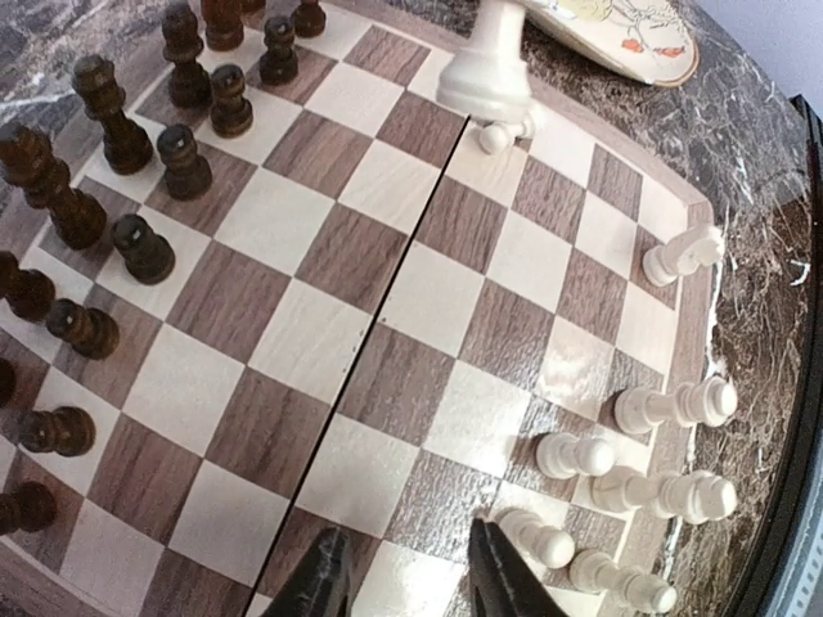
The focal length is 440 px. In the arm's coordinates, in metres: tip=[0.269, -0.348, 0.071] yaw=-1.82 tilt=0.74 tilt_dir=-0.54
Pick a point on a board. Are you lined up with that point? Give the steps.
Board: pixel (392, 302)
Going straight down, the gripper lands at: (384, 521)
Offset right in the picture ≈ 0.003 m
Offset up in the picture ≈ 0.068 m
Picture right, in the arm's axes = (cos(yaw), sin(yaw)) = (cos(-1.82), sin(-1.82)) = (-0.247, -0.969)
Picture up, in the arm's axes = (-sin(yaw), cos(yaw)) = (0.969, -0.247)
Move = offset right * picture right + offset up * picture up = 0.003 * (-0.247, -0.969) + 0.068 * (0.969, -0.247) = (0.065, -0.020) m
Target = tip + move = (0.269, -0.348) + (0.065, -0.020) = (0.334, -0.368) m
Distance to move = sqrt(0.065^2 + (-0.020)^2) = 0.068 m
Lined up (within 0.02 m)? 0.068 >= 0.02, so no
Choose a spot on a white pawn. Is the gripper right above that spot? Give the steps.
White pawn: pixel (698, 247)
Going straight down, the gripper lands at: (384, 521)
Offset right in the picture ≈ 0.116 m
Offset up in the picture ≈ 0.087 m
Picture right, in the arm's axes = (cos(yaw), sin(yaw)) = (cos(-1.82), sin(-1.82)) = (-0.247, -0.969)
Picture up, in the arm's axes = (-sin(yaw), cos(yaw)) = (0.969, -0.247)
Move = offset right * picture right + offset up * picture up = 0.116 * (-0.247, -0.969) + 0.087 * (0.969, -0.247) = (0.056, -0.134) m
Target = tip + move = (0.269, -0.348) + (0.056, -0.134) = (0.325, -0.482) m
Distance to move = sqrt(0.056^2 + (-0.134)^2) = 0.145 m
Lined up (within 0.02 m)? 0.145 >= 0.02, so no
